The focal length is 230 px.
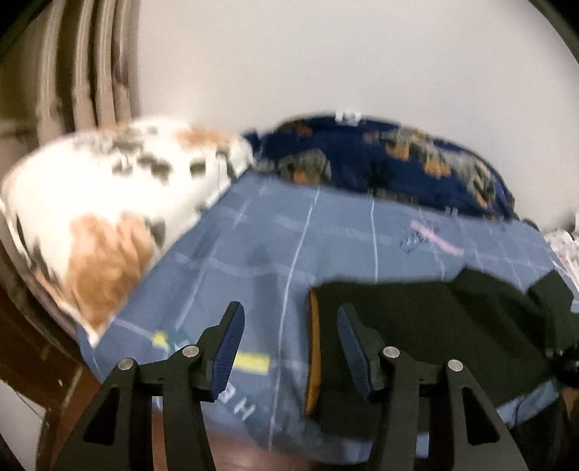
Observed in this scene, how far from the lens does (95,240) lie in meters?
0.24

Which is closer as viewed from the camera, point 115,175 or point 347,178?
point 115,175

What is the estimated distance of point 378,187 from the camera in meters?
0.49

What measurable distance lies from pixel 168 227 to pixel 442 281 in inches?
17.31

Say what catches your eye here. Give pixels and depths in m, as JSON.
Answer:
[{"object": "navy floral pillow", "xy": [381, 155], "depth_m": 0.477}, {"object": "folded black fabric pants", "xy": [418, 330], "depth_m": 0.216}, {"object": "white floral pillow", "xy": [102, 189], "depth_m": 0.282}, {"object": "blue grid-patterned bedsheet", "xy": [251, 234], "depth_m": 0.367}]

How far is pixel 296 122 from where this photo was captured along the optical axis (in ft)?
1.94

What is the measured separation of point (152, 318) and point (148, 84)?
78.9 cm

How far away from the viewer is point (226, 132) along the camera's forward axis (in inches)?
25.85

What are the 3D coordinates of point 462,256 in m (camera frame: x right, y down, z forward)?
(0.339, 0.037, 0.353)

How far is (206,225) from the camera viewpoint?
37.9 cm

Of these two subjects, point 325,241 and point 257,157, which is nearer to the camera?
point 325,241

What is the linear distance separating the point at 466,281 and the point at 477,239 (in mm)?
215

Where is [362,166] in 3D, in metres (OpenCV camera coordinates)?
(0.164, -0.158, 0.484)

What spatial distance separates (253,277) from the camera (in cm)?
29.3

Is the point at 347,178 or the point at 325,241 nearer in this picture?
the point at 325,241

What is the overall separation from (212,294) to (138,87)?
81.6 cm

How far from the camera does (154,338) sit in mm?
206

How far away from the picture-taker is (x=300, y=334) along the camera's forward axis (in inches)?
9.05
